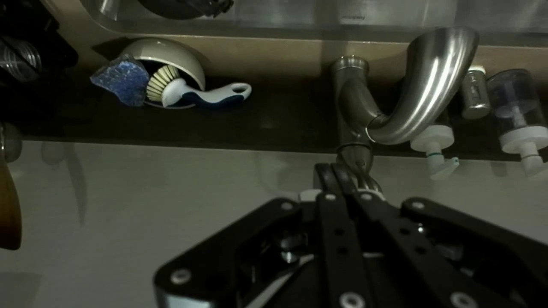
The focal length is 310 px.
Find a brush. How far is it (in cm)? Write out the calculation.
Position in the image: (168, 89)
Edge pixels: (149, 81), (237, 103)
Size in the image = √((237 - 149)² + (103 - 81)²) = 91 px
Actual size ≈ 13.6 cm
Distance from the camera = focal length · actual size / size in the image = 310 · 13.6 / 91 = 46.3 cm
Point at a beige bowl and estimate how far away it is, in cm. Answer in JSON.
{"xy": [160, 50], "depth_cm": 45.2}
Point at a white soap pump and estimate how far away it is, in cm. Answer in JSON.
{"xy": [434, 139], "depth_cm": 44.8}
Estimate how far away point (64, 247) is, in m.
0.500
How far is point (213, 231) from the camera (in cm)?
50.2
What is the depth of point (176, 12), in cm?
38.9
